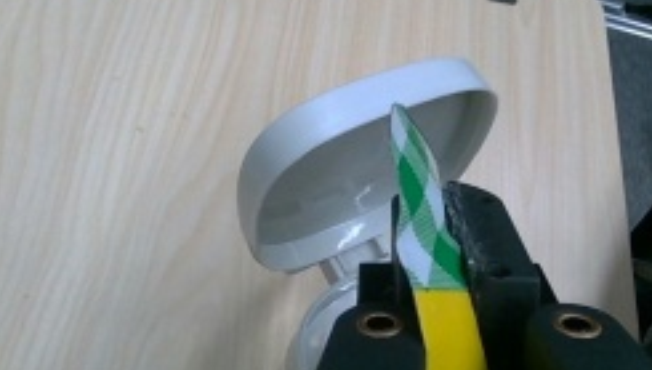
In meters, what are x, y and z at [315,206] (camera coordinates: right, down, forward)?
(-0.003, 0.006, 0.169)

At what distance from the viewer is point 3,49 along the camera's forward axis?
33.8 cm

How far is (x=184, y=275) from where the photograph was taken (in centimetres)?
29.3

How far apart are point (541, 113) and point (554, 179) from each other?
1.93 inches

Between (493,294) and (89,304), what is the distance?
248 millimetres

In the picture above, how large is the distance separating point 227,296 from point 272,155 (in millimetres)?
172

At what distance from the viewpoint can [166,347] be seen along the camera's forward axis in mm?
277

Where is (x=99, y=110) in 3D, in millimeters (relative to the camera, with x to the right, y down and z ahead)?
(-121, -40, 328)

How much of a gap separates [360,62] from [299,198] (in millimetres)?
229

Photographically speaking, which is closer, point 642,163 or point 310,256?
point 310,256

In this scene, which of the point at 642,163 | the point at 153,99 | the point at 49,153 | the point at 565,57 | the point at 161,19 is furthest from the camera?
the point at 642,163

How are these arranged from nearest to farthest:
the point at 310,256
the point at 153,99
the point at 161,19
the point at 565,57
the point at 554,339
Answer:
the point at 554,339 → the point at 310,256 → the point at 153,99 → the point at 161,19 → the point at 565,57

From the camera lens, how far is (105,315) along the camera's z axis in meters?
0.281

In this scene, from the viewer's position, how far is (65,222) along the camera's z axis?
0.299m

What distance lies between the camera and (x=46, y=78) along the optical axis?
1.093 ft

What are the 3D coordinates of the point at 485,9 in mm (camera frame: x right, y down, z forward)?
(114, -125, 402)

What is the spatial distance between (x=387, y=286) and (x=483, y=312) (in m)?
0.017

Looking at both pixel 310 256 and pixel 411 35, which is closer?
pixel 310 256

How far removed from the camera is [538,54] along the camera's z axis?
390 millimetres

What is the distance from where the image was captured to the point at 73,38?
34.7 centimetres

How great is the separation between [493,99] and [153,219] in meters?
0.206

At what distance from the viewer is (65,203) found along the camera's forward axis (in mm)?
303

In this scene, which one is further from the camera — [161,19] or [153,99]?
[161,19]
